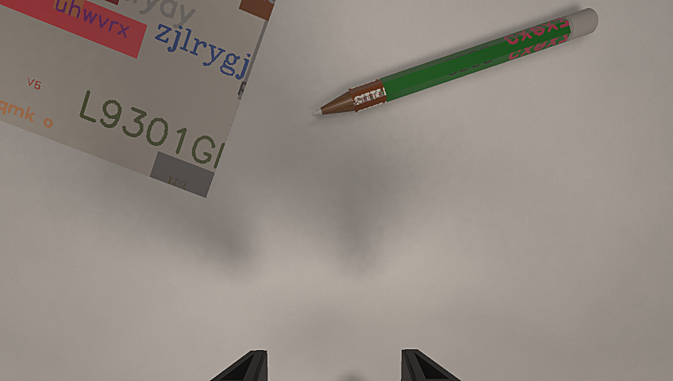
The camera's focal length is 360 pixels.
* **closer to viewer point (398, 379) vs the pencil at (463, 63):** pencil at (463, 63)
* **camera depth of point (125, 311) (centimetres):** 15
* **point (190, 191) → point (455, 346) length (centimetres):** 13
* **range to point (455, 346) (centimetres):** 16
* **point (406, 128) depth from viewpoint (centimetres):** 15
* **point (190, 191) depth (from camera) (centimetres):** 15
